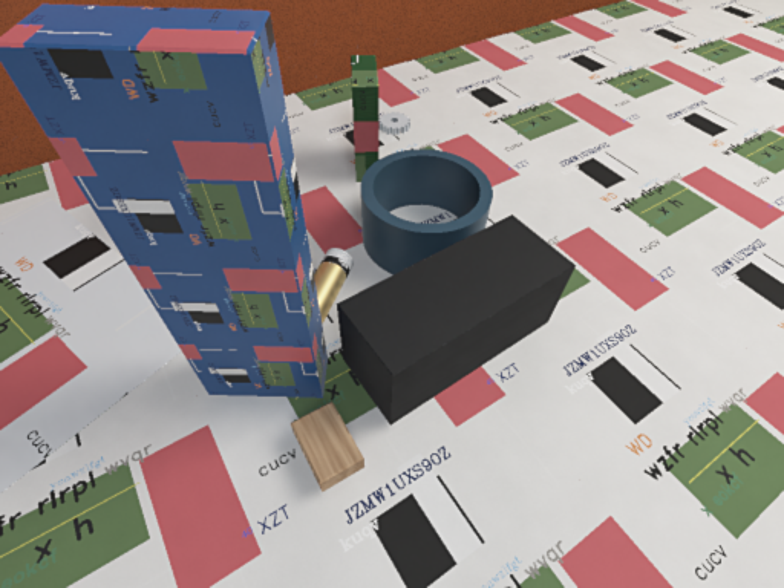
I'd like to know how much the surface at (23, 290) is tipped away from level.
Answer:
0°
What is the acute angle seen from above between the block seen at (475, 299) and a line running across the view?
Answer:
35°
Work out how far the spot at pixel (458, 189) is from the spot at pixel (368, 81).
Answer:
10.4 cm
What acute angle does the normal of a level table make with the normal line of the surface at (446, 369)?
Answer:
90°
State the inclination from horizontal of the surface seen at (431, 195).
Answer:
90°
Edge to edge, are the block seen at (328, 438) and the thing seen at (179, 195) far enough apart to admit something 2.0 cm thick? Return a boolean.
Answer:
false
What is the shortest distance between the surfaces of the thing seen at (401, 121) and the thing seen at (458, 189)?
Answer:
9.5 cm
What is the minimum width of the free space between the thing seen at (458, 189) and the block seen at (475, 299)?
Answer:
1.5 cm
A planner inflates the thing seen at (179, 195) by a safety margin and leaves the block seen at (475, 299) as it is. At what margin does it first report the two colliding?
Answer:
1.0 cm
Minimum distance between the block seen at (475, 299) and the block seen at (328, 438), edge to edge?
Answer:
2.3 cm
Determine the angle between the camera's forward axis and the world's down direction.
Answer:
39°
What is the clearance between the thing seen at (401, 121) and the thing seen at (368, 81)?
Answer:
2.7 cm
